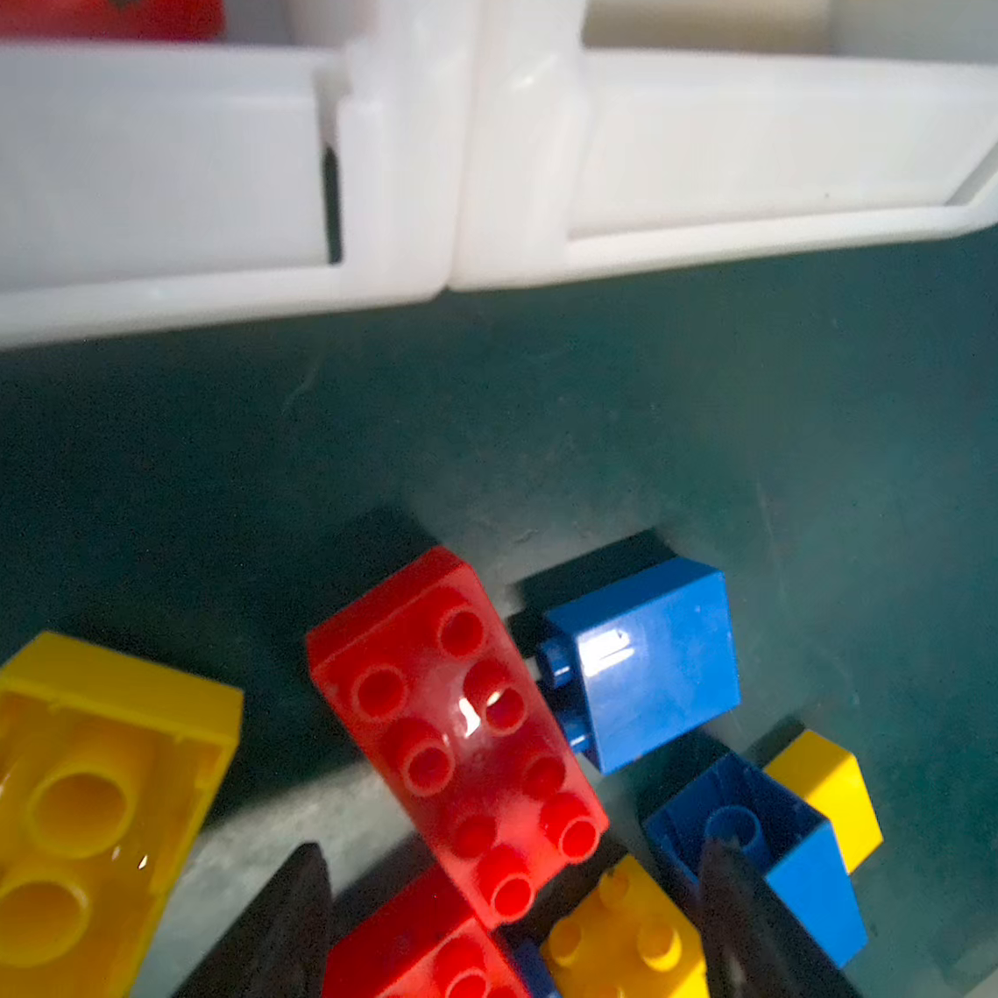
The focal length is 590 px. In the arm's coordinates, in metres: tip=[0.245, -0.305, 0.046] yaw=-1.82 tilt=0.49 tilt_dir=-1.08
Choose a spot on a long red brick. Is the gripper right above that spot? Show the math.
Long red brick: pixel (455, 729)
Spot straight below the gripper: (472, 781)
Gap right in the image: about -0.003 m
Gap up in the image: about 0.011 m
Image right, in the arm's axes = (cos(yaw), sin(yaw)) = (cos(-1.82), sin(-1.82)) = (-0.247, -0.969)
Image up, in the arm's axes = (-sin(yaw), cos(yaw)) = (0.969, -0.247)
Move = gap right * image right + gap up * image up = -0.003 * (-0.247, -0.969) + 0.011 * (0.969, -0.247) = (0.011, 0.000) m
New position = tip + move = (0.245, -0.305) + (0.011, 0.000) = (0.256, -0.305) m
Distance to move = sqrt(0.011^2 + 0.000^2) = 0.011 m
Lined up (within 0.02 m)? 0.011 < 0.02, so yes
